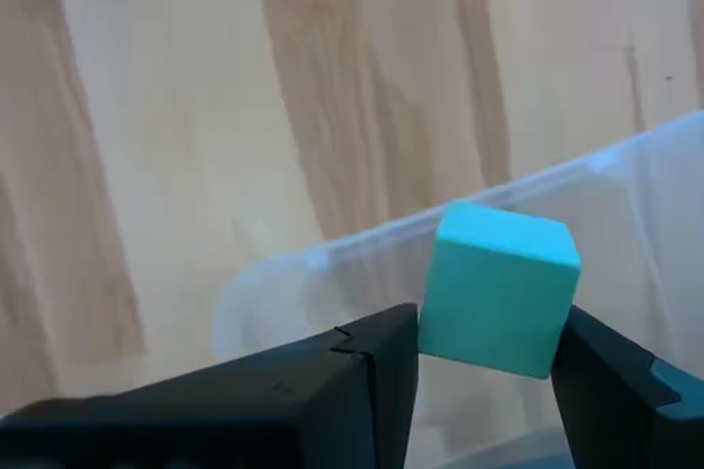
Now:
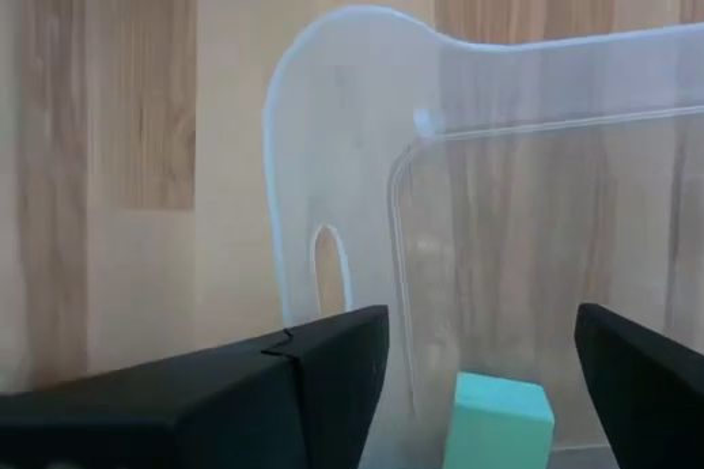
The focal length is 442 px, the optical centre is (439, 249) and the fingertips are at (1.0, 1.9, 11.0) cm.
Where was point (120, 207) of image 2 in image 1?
[85, 363]
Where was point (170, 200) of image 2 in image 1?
[126, 348]
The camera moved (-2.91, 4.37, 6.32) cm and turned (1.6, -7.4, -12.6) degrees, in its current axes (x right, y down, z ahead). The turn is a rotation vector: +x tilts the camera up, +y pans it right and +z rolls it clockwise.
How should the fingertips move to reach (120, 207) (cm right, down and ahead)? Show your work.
Match in image 1: (85, 363)
Lens distortion: small
With the camera's turn undone = (85, 363) rotated by (-1.6, 7.4, 12.6) degrees = (153, 298)
Shift in y = 298 - 207 = 91 px
Pixels from centre = 298 - 249 = 49 px
Depth = (focal length * move down - pixels from centre * move ahead) / shift = (442 * 4.37 - 49 * 6.32) / 91 = (1931.54 - 309.68) / 91 = 1621.86 / 91 = 17.8 cm
Right of the camera ~ -13.0 cm
Down from the camera ~ -1.7 cm
From the fingertips = (right, down, depth) - fingertips = (-13.0, -1.7, 17.8) - (1.0, 1.9, 11.0) = (-14.0, -3.6, 6.8) cm
Would the fingertips close on that exact spot? no
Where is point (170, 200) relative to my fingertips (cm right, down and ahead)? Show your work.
Match in image 1: (126, 348)
Lens distortion: small
With the camera's turn undone = (126, 348) rotated by (-1.6, 7.4, 12.6) degrees = (190, 293)
Shift in y = 293 - 200 = 93 px
Pixels from centre = 293 - 249 = 44 px
Depth = (focal length * move down - pixels from centre * move ahead) / shift = (442 * 4.37 - 44 * 6.32) / 93 = (1931.54 - 278.08) / 93 = 1653.46 / 93 = 17.8 cm
Right of the camera = (x - centre x) * depth / focal length = (170 - 439) * 17.8 / 442 = -10.8 cm
Down from the camera = (y - centre y) * depth / focal length = (200 - 249) * 17.8 / 442 = -2.0 cm
From the fingertips = (right, down, depth) - fingertips = (-10.8, -2.0, 17.8) - (1.0, 1.9, 11.0) = (-11.8, -3.9, 6.8) cm
Would the fingertips close on that exact spot? no
